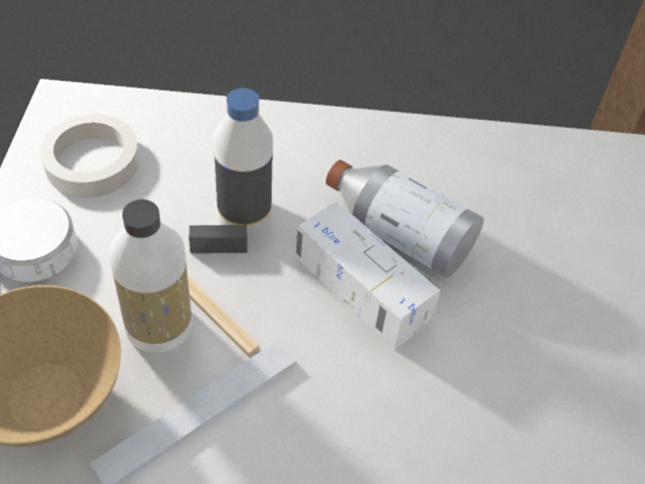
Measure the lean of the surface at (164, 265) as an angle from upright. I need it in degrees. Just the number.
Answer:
31
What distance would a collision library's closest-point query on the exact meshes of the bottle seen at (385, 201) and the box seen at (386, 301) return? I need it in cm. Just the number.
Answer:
1.2
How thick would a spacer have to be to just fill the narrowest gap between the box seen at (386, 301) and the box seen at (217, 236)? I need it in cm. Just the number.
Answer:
4.8
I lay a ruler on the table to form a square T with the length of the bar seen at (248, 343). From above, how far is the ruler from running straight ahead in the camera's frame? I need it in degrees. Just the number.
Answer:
46
